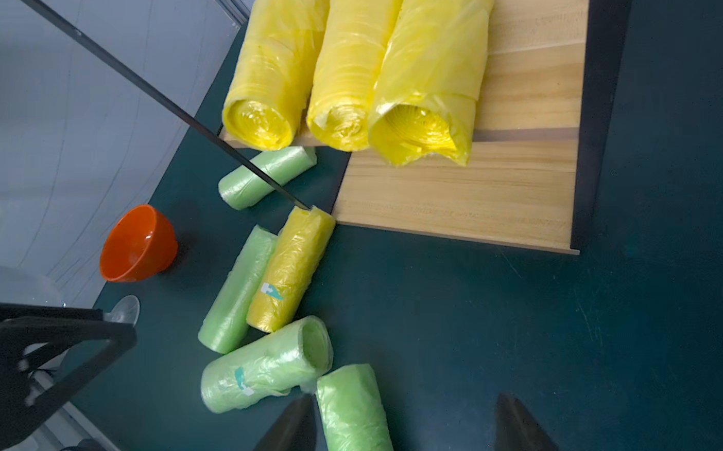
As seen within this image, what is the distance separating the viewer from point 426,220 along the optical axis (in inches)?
14.95

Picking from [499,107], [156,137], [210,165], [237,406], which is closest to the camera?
[499,107]

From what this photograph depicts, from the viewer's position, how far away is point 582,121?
0.500 ft

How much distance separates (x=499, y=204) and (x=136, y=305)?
554 millimetres

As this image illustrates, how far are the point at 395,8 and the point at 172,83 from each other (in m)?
0.652

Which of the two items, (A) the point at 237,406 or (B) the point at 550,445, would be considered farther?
(A) the point at 237,406

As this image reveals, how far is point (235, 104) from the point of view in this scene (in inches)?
9.10

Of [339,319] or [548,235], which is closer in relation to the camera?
[548,235]

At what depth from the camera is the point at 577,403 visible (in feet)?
0.852

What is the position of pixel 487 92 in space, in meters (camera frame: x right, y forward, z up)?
(0.075, 0.198, 0.073)

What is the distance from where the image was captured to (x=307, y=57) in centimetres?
23.8

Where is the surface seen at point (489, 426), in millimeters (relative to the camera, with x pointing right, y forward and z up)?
(109, 282, -157)

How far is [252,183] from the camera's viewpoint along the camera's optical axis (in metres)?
0.505

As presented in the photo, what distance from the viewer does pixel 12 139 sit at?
562 mm

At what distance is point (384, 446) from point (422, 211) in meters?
0.218

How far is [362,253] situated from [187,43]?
1.954 feet

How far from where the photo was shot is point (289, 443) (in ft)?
0.259

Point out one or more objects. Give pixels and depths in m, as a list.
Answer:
- green roll [357, 444]: 0.278 m
